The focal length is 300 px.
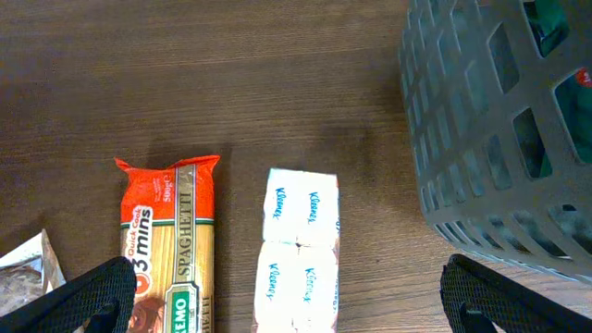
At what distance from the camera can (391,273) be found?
27.0 centimetres

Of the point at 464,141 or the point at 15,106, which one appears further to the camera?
the point at 15,106

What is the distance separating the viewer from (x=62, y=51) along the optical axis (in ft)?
1.190

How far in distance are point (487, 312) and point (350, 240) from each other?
0.699 feet

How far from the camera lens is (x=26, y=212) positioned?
307mm

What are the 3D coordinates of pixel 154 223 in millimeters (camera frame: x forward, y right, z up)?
(256, -123, -48)

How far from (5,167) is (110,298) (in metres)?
0.368

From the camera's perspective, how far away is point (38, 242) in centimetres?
26.9

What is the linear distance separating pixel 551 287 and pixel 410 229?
0.126 meters

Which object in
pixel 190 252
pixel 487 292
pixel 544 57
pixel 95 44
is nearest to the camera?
pixel 487 292

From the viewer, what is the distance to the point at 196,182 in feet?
0.880

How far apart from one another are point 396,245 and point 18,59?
0.484 meters

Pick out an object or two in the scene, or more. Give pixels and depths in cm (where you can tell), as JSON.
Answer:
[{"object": "crumpled clear wrapper", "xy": [23, 278]}, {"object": "orange spaghetti packet", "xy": [171, 240], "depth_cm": 25.3}]

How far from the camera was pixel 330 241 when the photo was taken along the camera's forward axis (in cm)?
21.1

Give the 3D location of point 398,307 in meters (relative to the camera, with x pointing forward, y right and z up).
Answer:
(0.261, 0.088, -0.123)

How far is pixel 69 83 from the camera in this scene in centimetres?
34.9

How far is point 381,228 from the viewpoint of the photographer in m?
0.281

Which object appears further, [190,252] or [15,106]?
[15,106]
